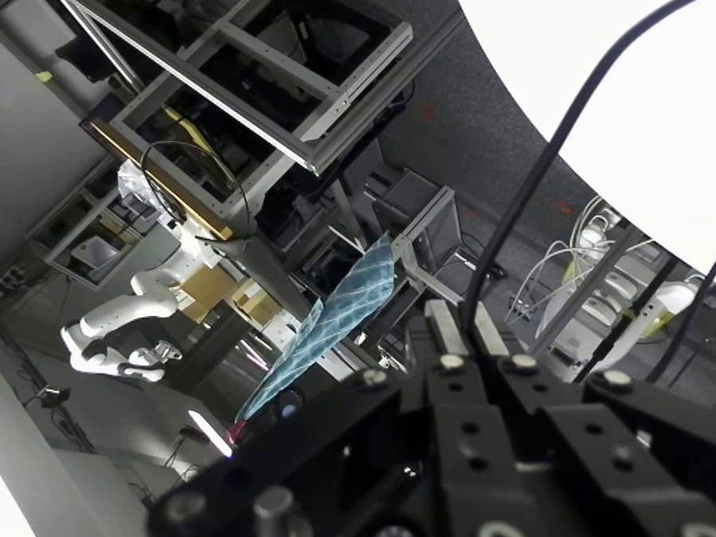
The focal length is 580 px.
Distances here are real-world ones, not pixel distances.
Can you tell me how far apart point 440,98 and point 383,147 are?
1.573 m

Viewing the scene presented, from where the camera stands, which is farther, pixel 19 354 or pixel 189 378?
pixel 189 378

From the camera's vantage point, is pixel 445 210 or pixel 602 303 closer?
pixel 602 303

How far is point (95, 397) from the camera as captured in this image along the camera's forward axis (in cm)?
537.2

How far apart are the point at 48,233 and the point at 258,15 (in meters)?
2.738

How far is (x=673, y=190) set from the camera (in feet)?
2.920

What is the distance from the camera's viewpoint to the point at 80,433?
4.692 meters

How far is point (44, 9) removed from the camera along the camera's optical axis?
4.353 meters

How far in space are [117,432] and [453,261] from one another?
11.396 ft

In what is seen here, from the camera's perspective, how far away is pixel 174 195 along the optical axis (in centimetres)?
291.5

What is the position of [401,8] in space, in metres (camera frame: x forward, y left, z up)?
(3.299, -0.244, 1.475)

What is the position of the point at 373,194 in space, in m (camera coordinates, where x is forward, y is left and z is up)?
(5.103, -0.141, 0.649)

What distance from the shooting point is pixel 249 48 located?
11.011ft

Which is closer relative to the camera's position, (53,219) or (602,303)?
(602,303)

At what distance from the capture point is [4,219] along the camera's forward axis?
4.776m

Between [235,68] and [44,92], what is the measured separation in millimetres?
1839

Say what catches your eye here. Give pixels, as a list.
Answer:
- thin black cable [539, 171]

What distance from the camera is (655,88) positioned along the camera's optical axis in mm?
737
